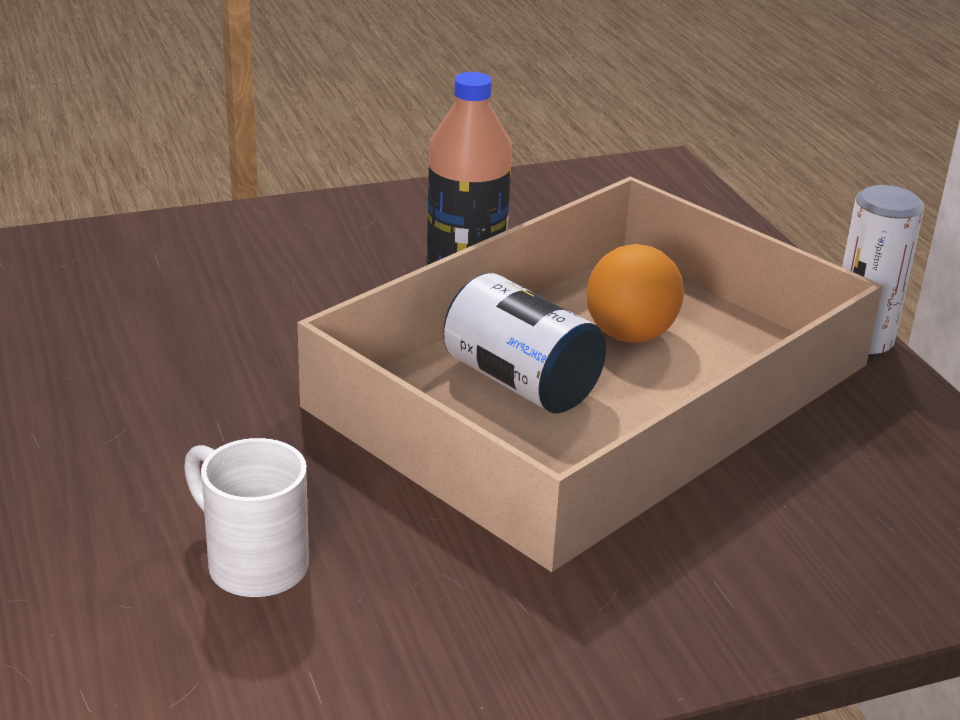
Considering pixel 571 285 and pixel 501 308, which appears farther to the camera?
pixel 571 285

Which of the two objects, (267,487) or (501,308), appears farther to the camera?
(501,308)

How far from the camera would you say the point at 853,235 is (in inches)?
46.45

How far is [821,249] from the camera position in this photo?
3289 mm

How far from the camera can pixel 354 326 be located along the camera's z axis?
1.13m

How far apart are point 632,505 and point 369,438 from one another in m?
0.20

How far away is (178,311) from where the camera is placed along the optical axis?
1.24 m

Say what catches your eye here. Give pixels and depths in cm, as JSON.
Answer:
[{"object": "mug", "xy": [252, 528], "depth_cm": 91.6}, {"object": "can", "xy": [884, 251], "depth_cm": 116.6}]

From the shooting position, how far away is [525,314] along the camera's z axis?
111.1 cm

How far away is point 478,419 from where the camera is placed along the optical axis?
44.01 inches

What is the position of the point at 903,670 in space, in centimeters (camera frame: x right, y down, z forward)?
(26.4, 19.4, 92.5)

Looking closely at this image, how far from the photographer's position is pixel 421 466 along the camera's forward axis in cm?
104.1

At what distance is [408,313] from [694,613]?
1.159 feet

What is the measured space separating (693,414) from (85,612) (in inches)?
16.74

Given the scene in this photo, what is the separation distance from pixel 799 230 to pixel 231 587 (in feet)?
8.57

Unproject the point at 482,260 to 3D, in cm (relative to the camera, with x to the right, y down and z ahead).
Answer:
(0.2, -8.1, 120.8)

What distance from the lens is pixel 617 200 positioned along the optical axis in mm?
1313

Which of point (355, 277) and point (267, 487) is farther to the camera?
point (355, 277)
